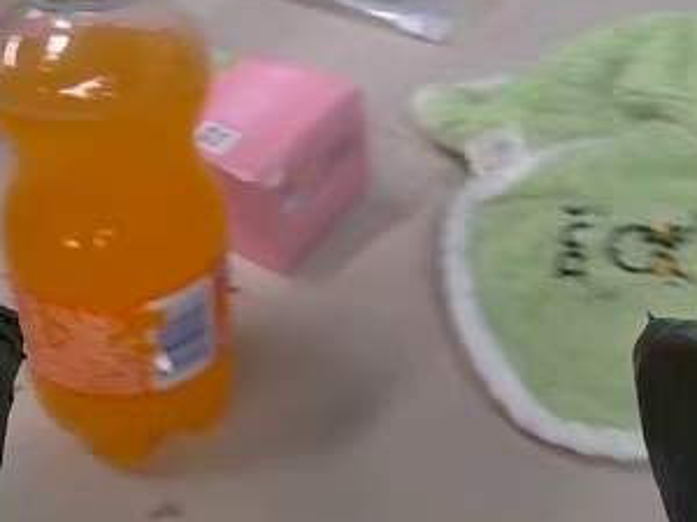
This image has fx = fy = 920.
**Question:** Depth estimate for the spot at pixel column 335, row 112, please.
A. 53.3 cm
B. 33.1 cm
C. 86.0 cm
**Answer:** B.

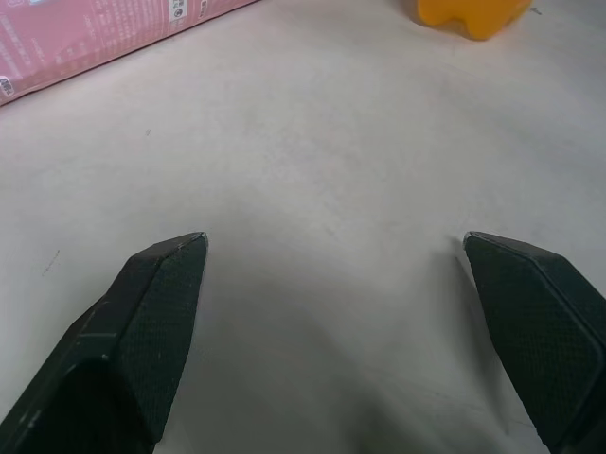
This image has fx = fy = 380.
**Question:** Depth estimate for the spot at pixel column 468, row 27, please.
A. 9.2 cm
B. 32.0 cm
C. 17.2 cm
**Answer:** C.

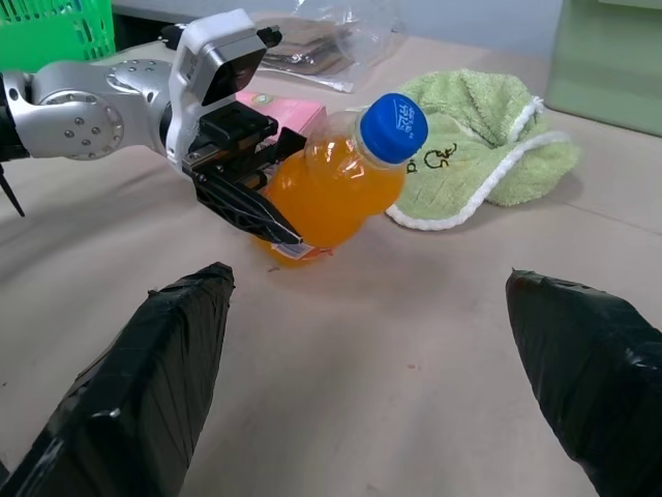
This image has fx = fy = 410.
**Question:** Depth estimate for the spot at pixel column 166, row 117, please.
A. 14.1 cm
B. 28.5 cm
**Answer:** B.

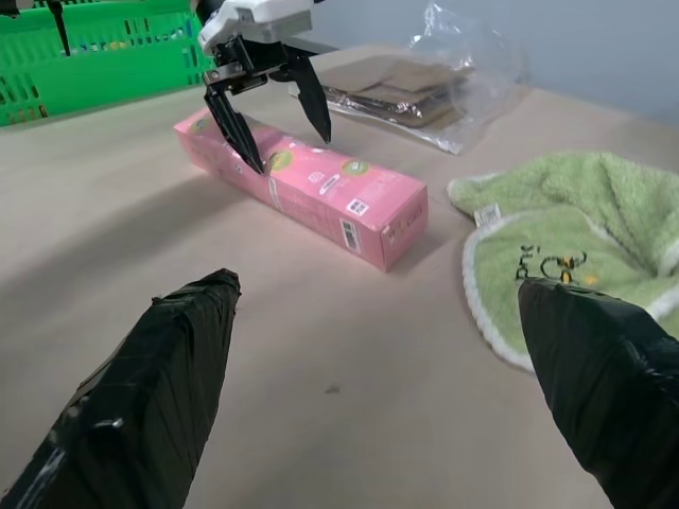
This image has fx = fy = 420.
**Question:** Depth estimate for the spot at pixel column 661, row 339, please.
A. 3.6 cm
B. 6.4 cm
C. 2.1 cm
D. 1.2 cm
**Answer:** B.

